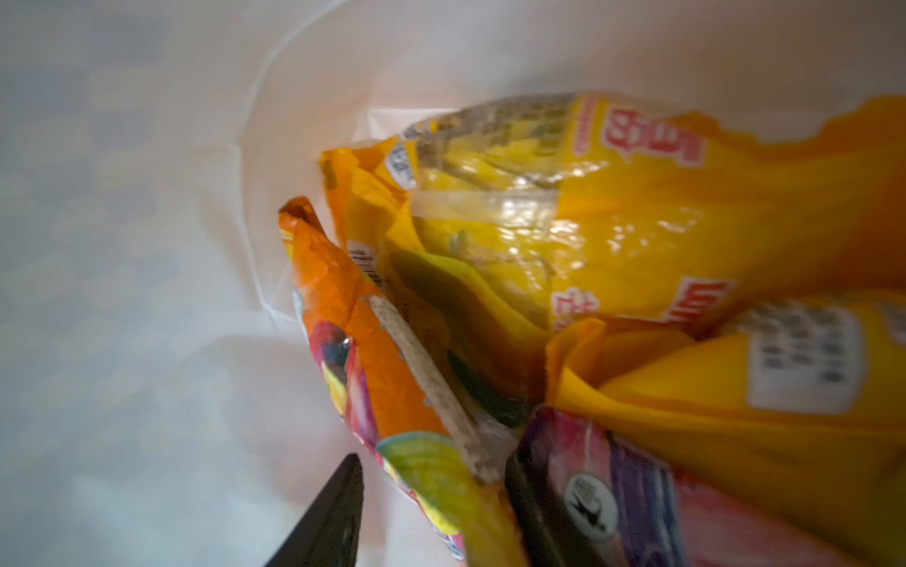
The three-part move needed to put the fingertips on the orange-pink packet at x=352, y=343 is 0.9 inches left, 1.5 inches up and 0.2 inches forward.
